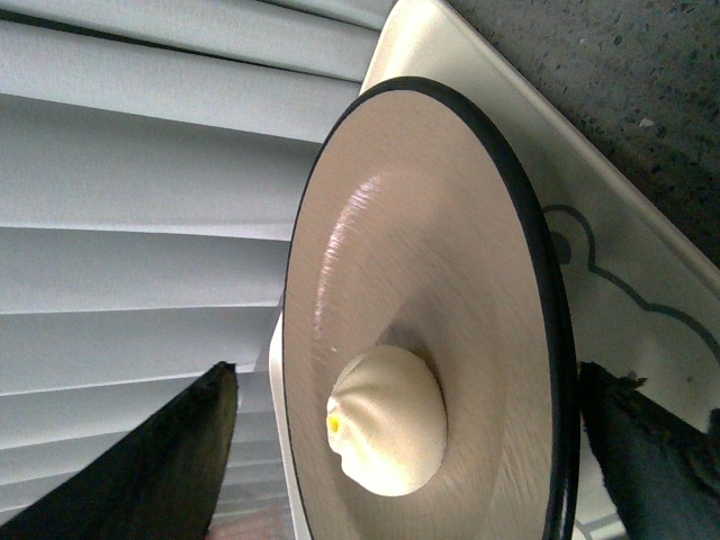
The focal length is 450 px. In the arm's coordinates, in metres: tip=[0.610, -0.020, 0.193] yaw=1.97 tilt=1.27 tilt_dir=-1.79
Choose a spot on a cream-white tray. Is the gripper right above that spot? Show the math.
Cream-white tray: pixel (630, 271)
Where the gripper would land: (624, 364)
Gap right in the image ≈ 0.004 m
Gap up in the image ≈ 0.027 m
Image right, in the arm's axes = (cos(yaw), sin(yaw)) = (cos(1.97), sin(1.97)) = (-0.389, 0.921)
Image up, in the arm's axes = (-sin(yaw), cos(yaw)) = (-0.921, -0.389)
Move = gap right × image right + gap up × image up = 0.004 × (-0.389, 0.921) + 0.027 × (-0.921, -0.389) = (-0.026, -0.007) m
Goal = tip + move = (0.610, -0.020) + (-0.026, -0.007) = (0.584, -0.027) m
Distance to move = √((-0.026)² + (-0.007)²) = 0.027 m
Lined up (within 0.02 m)? 0.027 ≥ 0.02, so no
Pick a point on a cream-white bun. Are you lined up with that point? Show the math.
Cream-white bun: pixel (388, 420)
Where the gripper would land: (624, 364)
Gap right in the image ≈ -0.056 m
Gap up in the image ≈ -0.025 m
Image right, in the arm's axes = (cos(yaw), sin(yaw)) = (cos(1.97), sin(1.97)) = (-0.389, 0.921)
Image up, in the arm's axes = (-sin(yaw), cos(yaw)) = (-0.921, -0.389)
Move = gap right × image right + gap up × image up = -0.056 × (-0.389, 0.921) + (-0.025) × (-0.921, -0.389) = (0.045, -0.042) m
Goal = tip + move = (0.610, -0.020) + (0.045, -0.042) = (0.655, -0.062) m
Distance to move = √(0.045² + (-0.042)²) = 0.062 m
Lined up (within 0.02 m)? 0.062 ≥ 0.02, so no
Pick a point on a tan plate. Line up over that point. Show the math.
Tan plate: pixel (450, 225)
Where the gripper would land: (624, 364)
Gap right in the image ≈ -0.048 m
Gap up in the image ≈ 0.045 m
Image right, in the arm's axes = (cos(yaw), sin(yaw)) = (cos(1.97), sin(1.97)) = (-0.389, 0.921)
Image up, in the arm's axes = (-sin(yaw), cos(yaw)) = (-0.921, -0.389)
Move = gap right × image right + gap up × image up = -0.048 × (-0.389, 0.921) + 0.045 × (-0.921, -0.389) = (-0.023, -0.062) m
Goal = tip + move = (0.610, -0.020) + (-0.023, -0.062) = (0.587, -0.082) m
Distance to move = √((-0.023)² + (-0.062)²) = 0.066 m
Lined up already (within 0.02 m)? 0.066 ≥ 0.02, so no
